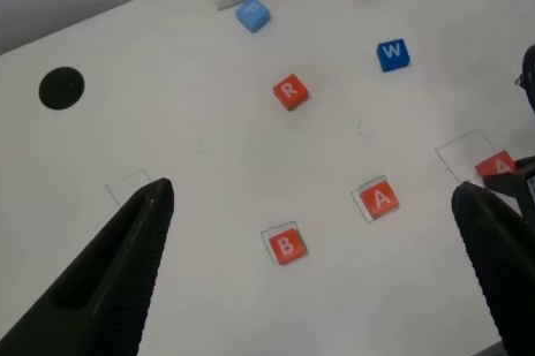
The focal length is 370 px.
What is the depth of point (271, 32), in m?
0.461
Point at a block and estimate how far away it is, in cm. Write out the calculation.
Position in the image: (392, 51)
Edge pixels: (379, 59), (406, 50)
Apparent size = √((406 − 379)² + (59 − 50)²) = 28 px
Physical size ≈ 3.3 cm
Distance from the camera = focal length × physical size ÷ apparent size = 370 × 3.3 ÷ 28 = 43.6 cm
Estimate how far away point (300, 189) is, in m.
0.419
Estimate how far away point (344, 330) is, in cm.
38.5
